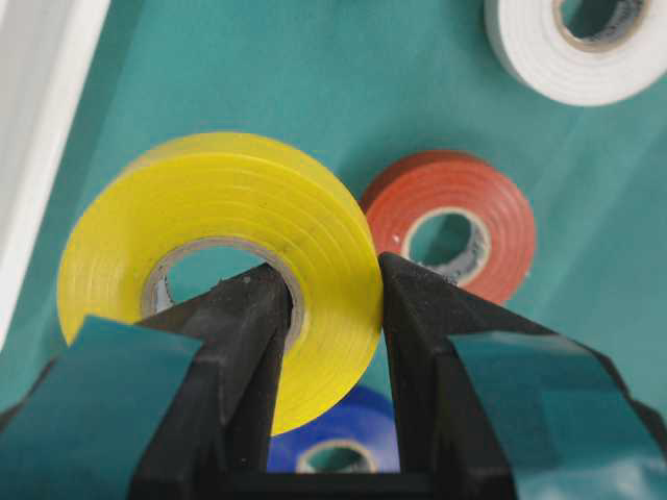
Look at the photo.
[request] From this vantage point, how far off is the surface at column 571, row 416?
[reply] ~72 mm.
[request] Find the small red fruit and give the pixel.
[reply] The camera can't see the small red fruit from here.
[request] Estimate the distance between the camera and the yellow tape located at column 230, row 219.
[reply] ~133 mm.
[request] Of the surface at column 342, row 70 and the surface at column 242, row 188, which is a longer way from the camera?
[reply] The surface at column 342, row 70.
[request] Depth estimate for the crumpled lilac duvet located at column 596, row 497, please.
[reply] I can't tell, because I don't see any crumpled lilac duvet.
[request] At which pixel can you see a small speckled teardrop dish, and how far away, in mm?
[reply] I don't see a small speckled teardrop dish.
